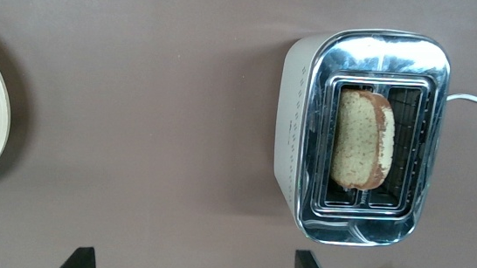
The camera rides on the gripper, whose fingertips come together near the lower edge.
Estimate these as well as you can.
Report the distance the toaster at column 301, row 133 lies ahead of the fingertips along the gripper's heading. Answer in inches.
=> 8.5
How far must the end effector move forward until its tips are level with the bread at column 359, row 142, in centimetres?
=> 18.9
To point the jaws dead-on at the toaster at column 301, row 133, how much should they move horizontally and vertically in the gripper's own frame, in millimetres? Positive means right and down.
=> 103, -36
